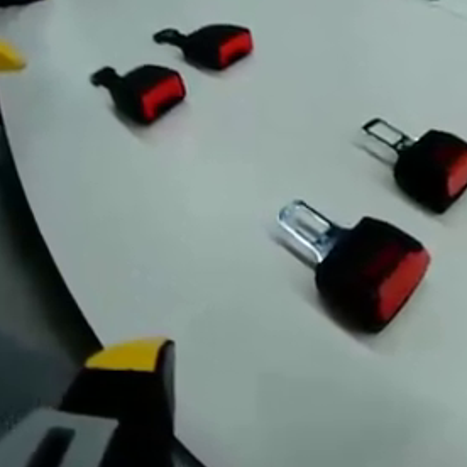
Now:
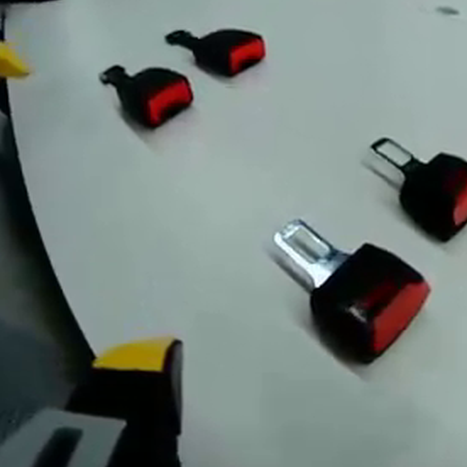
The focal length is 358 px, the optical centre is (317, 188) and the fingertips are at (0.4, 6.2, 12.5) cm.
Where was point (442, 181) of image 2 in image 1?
[433, 157]
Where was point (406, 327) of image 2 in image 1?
[411, 295]
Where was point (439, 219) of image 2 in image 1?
[433, 192]
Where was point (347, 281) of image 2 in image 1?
[349, 254]
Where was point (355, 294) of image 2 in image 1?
[358, 265]
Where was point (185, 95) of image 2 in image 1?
[178, 90]
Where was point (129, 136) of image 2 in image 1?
[123, 133]
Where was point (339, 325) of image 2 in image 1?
[344, 297]
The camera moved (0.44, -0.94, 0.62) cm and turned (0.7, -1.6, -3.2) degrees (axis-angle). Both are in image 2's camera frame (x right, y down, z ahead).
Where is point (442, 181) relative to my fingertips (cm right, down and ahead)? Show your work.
Match in image 1: (433, 157)
Lens distortion: too large to triangulate
Depth by eye ≈ 21.2 cm
Right of the camera ≈ 7.7 cm
Down from the camera ≈ -0.4 cm
Offset = (right, down, depth) − fingertips = (7.7, -0.4, 21.2) − (0.4, 6.2, 12.5) = (7.3, -6.6, 8.7) cm
If I closed now, would that point be between the fingertips? no
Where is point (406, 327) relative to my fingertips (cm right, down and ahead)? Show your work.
Match in image 1: (411, 295)
Lens distortion: too large to triangulate
Depth by eye ≈ 17.9 cm
Right of the camera ≈ 4.8 cm
Down from the camera ≈ 7.5 cm
Offset = (right, down, depth) − fingertips = (4.8, 7.5, 17.9) − (0.4, 6.2, 12.5) = (4.4, 1.3, 5.4) cm
If I closed now, would that point be between the fingertips? no
